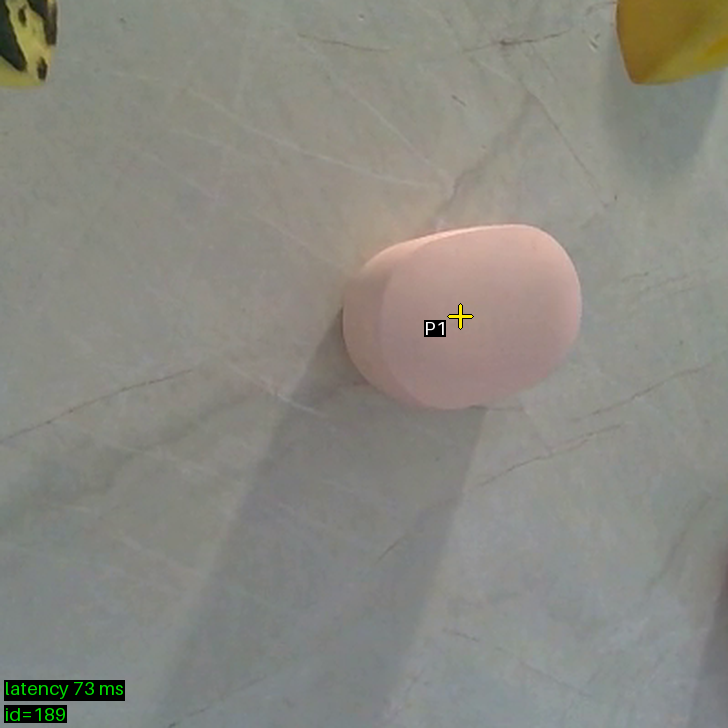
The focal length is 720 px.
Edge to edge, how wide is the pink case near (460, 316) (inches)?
1.6 inches.
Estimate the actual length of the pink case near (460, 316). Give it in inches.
2.4 inches.
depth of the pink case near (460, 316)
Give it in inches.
6.4 inches.
